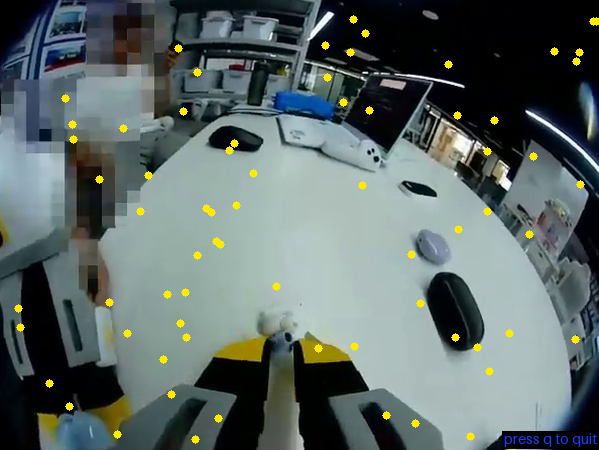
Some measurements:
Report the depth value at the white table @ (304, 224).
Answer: 23 centimetres.
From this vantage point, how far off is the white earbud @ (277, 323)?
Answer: 13 centimetres.
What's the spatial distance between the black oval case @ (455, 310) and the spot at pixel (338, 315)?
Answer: 12 centimetres.
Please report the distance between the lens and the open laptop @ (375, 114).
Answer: 53 centimetres.
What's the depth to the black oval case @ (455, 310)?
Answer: 15 centimetres.
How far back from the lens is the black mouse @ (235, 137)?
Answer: 34 centimetres.
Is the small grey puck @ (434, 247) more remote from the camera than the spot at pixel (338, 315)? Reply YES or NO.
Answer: YES.
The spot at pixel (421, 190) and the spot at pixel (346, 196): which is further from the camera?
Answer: The spot at pixel (421, 190).
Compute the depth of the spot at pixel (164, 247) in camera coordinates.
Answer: 15 centimetres.
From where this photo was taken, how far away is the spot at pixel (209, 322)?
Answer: 12 centimetres.
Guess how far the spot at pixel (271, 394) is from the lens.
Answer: 9 centimetres.
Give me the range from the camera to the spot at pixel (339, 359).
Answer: 8 centimetres.
